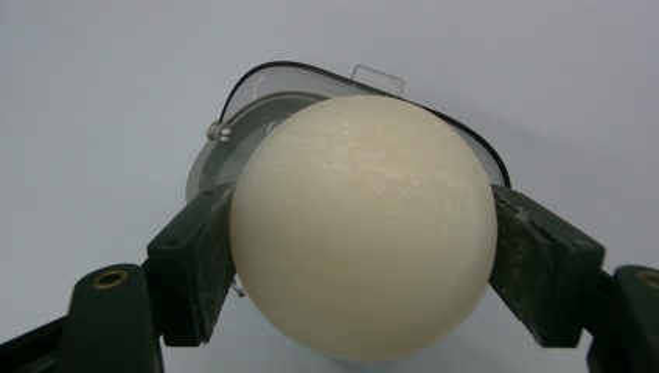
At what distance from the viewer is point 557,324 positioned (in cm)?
7.0

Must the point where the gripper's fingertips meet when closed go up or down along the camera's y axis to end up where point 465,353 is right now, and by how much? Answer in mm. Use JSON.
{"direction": "down", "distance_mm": 69}

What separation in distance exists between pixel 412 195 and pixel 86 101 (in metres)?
0.263

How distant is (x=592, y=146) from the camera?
16.4 centimetres

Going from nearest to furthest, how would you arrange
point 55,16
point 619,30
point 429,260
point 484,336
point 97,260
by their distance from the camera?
point 429,260, point 484,336, point 619,30, point 97,260, point 55,16

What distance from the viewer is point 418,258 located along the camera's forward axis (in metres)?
0.075

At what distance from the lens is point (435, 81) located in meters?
0.190

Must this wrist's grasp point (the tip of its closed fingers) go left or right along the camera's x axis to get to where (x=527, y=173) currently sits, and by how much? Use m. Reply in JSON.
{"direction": "right", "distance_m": 0.090}

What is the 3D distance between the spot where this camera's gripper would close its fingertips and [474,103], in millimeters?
111

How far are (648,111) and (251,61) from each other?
0.219 m

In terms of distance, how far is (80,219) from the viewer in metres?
0.215

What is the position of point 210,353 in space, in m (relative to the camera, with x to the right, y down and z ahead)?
(-0.061, 0.087, 0.175)

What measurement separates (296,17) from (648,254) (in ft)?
0.747

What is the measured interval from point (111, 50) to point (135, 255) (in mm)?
160

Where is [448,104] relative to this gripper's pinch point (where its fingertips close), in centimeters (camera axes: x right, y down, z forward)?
(5.7, -5.1, 7.2)

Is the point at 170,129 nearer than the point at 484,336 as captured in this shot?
No

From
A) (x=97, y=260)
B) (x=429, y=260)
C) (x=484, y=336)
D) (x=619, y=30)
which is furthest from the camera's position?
(x=97, y=260)

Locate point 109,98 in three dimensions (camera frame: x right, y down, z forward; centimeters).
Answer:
(-15.6, -6.2, 23.8)

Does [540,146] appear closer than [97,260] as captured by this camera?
Yes

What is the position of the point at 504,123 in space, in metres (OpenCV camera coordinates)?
(0.092, -0.033, 0.176)

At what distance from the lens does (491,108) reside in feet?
0.589

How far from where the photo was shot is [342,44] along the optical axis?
8.25 inches

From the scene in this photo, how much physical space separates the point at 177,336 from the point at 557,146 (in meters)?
0.182

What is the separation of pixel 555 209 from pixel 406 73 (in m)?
0.105

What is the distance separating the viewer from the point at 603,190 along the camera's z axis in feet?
0.518

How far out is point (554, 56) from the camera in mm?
180

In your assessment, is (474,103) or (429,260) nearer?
(429,260)
